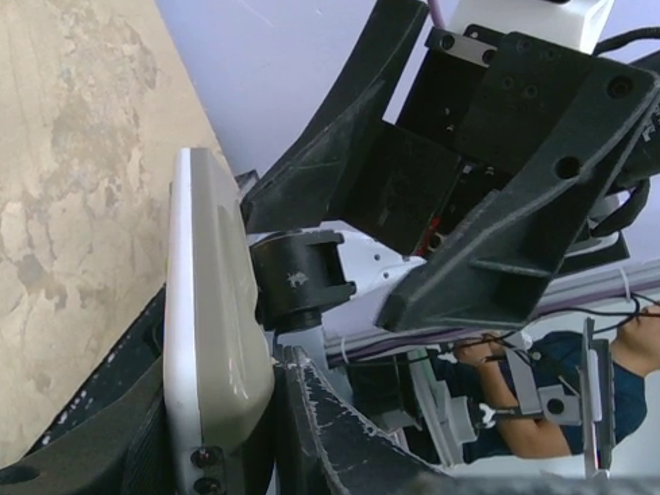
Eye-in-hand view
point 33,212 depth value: 395 millimetres
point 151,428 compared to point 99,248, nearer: point 151,428
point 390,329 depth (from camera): 177 millimetres
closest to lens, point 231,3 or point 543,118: point 543,118
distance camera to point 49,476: 69 millimetres
